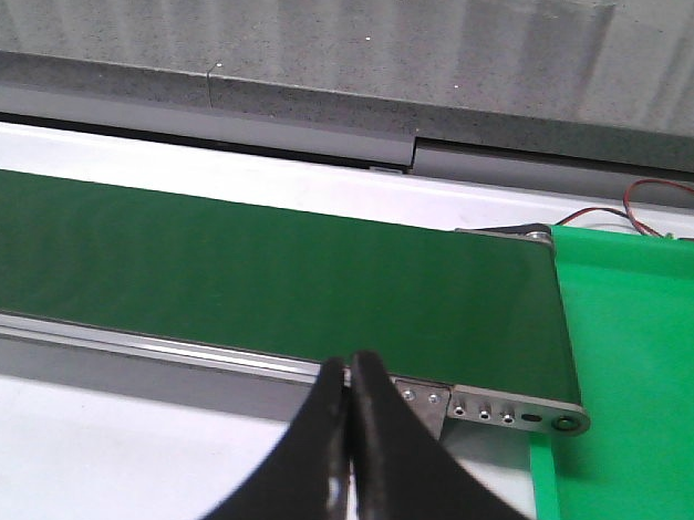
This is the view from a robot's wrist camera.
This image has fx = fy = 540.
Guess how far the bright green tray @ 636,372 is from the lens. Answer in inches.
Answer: The camera is 17.2 in from the bright green tray @ 636,372.
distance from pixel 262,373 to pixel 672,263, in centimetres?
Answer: Around 39.9 cm, point to point.
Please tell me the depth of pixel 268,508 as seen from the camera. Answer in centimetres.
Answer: Roughly 6.4 cm from the viewpoint.
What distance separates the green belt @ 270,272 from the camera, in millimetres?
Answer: 399 mm from the camera.
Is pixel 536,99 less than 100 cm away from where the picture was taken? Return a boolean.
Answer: True
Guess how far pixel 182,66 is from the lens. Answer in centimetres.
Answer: The camera is 59.1 cm from pixel 182,66.
